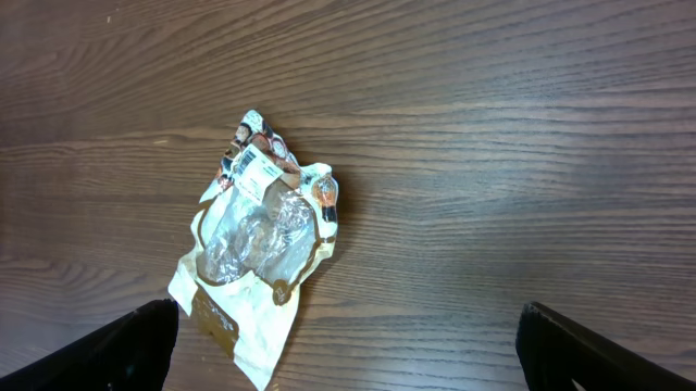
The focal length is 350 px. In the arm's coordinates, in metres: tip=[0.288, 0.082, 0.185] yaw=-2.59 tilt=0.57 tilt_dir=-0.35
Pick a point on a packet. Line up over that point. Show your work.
Packet: at (264, 226)
Spot straight below the gripper: (437, 240)
Offset right in the picture ≈ -0.140 m
Offset up in the picture ≈ 0.007 m
Picture right, in the arm's axes = (cos(yaw), sin(yaw)) = (cos(-2.59), sin(-2.59)) = (-0.852, -0.524)
Picture up, in the arm's axes = (-sin(yaw), cos(yaw)) = (0.524, -0.852)
Move = offset right * picture right + offset up * picture up = -0.140 * (-0.852, -0.524) + 0.007 * (0.524, -0.852) = (0.123, 0.067) m
Goal = tip + move = (0.288, 0.082) + (0.123, 0.067) = (0.411, 0.149) m
Distance to move = sqrt(0.123^2 + 0.067^2) = 0.140 m
Already lined up (within 0.02 m)? 0.140 >= 0.02, so no
